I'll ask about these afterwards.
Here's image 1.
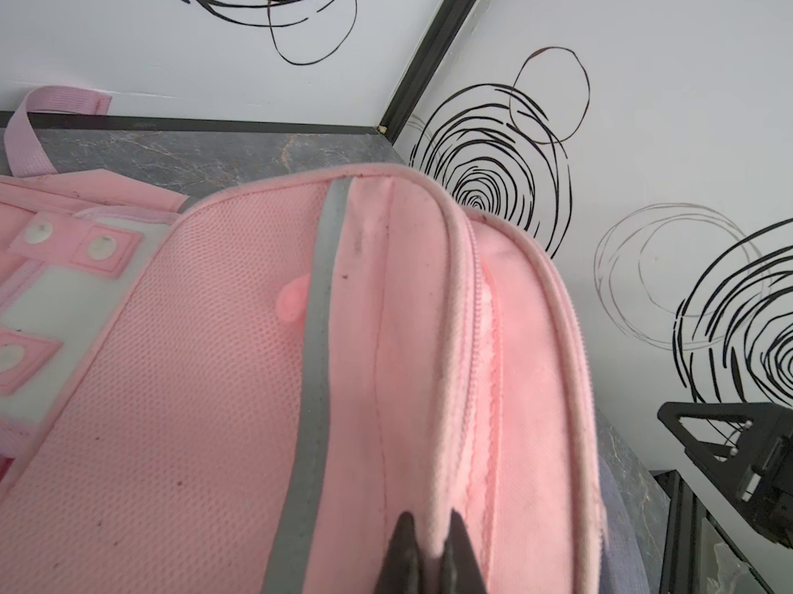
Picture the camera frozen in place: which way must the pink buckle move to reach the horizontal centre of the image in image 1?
Right
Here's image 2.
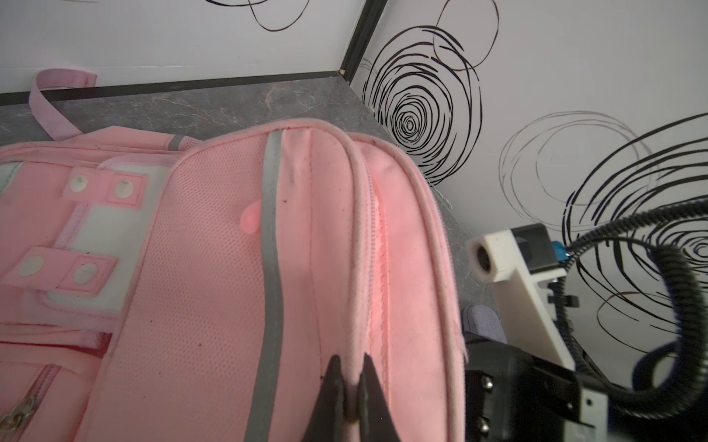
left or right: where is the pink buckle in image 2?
Left
